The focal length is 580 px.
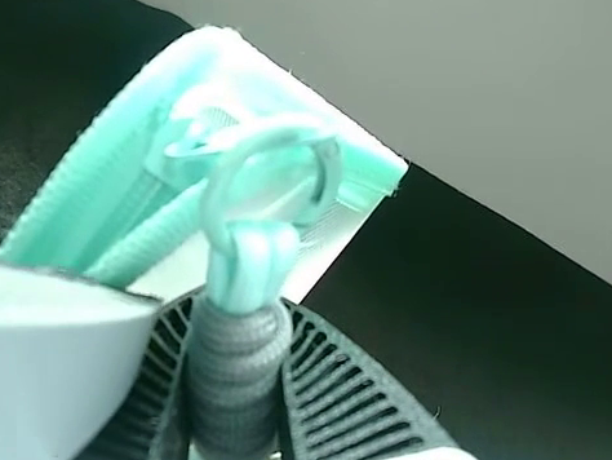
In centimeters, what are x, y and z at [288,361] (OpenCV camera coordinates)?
(-0.3, 2.3, 10.3)

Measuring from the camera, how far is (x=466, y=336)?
1.099 ft

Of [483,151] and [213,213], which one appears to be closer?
[213,213]

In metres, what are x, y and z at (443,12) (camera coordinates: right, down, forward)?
(0.075, -0.119, 0.322)

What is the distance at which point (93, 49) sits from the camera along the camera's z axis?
366 millimetres

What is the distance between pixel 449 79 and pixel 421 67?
18 mm

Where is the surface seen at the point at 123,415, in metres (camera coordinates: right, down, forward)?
(-0.028, 0.028, 0.090)

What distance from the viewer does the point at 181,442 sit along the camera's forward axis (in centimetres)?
9.9

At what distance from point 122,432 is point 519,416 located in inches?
10.88

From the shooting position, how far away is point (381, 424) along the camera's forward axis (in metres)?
0.09

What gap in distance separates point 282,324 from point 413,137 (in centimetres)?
30.2

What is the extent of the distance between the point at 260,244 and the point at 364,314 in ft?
0.76

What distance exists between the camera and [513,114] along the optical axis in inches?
13.70

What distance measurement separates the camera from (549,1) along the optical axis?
29.1 cm

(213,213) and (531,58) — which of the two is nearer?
(213,213)

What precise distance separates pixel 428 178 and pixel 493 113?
6.0 cm

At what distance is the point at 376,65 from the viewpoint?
36.6cm

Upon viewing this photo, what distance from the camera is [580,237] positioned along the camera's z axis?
0.38 meters

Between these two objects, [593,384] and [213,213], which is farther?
[593,384]

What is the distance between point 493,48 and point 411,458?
288mm

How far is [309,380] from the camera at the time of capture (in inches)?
3.89
